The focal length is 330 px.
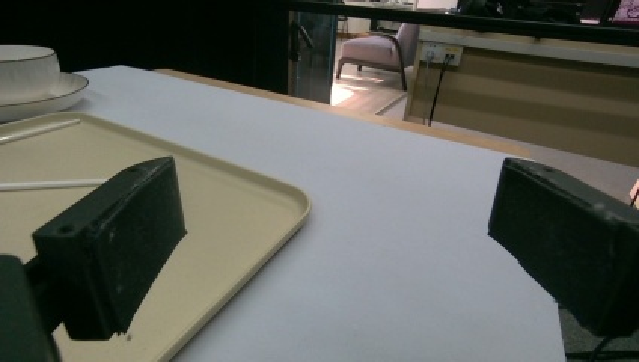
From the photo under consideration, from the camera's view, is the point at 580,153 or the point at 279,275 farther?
the point at 580,153

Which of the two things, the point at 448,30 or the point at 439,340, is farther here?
the point at 448,30

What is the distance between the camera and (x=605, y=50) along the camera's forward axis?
1.166 metres

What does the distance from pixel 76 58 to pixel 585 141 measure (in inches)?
72.52

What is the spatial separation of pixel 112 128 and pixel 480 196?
0.428m

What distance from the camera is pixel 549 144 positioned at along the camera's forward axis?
4.463 ft

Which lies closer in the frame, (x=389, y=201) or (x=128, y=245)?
(x=128, y=245)

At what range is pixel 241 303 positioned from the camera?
202mm

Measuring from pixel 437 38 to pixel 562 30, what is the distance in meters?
0.505

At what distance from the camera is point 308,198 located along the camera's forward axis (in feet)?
0.933

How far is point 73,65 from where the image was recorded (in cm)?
97.7

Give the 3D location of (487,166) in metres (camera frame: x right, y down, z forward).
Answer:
(0.202, -0.017, 0.391)

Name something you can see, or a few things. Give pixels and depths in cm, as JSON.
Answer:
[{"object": "tray", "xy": [243, 181], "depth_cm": 31.7}]

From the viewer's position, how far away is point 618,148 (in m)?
1.264

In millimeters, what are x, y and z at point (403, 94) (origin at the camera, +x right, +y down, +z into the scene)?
(772, -790, 3002)

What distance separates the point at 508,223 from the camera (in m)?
0.086

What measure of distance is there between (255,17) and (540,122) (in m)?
1.335

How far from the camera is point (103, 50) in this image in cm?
104.3
